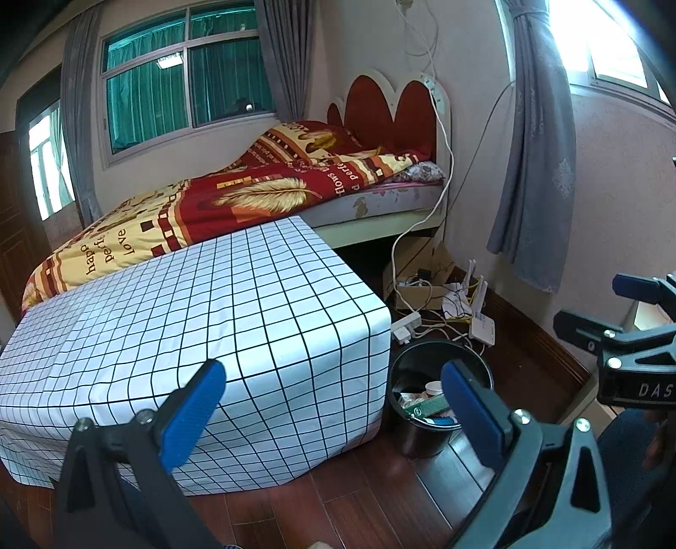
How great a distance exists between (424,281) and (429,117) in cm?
76.8

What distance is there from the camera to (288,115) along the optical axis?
1.826m

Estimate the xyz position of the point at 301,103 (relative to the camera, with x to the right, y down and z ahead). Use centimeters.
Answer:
(-24.9, -158.9, 179.7)

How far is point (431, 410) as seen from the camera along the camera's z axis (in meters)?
0.506

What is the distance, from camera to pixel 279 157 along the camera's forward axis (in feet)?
4.908

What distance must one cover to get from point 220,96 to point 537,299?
258.7 cm

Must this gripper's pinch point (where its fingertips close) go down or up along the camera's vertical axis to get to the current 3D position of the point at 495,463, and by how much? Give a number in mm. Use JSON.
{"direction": "down", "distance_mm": 22}

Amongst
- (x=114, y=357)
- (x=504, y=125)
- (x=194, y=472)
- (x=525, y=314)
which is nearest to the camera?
(x=114, y=357)

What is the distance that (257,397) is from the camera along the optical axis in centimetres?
32.5

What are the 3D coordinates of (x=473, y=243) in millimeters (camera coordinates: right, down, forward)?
(640, -199, 1017)

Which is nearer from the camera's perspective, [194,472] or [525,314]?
[194,472]

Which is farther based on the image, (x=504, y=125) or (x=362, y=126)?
(x=362, y=126)

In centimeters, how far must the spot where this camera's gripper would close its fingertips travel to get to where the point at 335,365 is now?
24.4

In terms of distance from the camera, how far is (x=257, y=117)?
180.5cm

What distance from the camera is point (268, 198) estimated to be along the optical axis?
0.778m

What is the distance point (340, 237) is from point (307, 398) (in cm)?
69.1

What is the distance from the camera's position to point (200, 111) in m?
1.620

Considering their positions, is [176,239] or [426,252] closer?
[176,239]

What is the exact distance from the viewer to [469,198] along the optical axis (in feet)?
3.126

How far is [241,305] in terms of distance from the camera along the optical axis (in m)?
0.417

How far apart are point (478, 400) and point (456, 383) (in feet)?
0.057

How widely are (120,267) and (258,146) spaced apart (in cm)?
143.7

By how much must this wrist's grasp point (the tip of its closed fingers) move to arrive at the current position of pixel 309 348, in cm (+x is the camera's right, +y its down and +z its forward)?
(-2.7, 4.5, 20.3)

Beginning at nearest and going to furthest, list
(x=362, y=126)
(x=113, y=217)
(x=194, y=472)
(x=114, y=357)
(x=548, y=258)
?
(x=114, y=357)
(x=194, y=472)
(x=548, y=258)
(x=113, y=217)
(x=362, y=126)

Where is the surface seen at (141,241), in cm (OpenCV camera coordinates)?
(-60.2, -14.7, 65.2)

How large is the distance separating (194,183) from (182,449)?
1.476 meters

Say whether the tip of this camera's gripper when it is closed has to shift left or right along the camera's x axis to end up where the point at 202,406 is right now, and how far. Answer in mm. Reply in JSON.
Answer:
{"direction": "left", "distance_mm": 52}
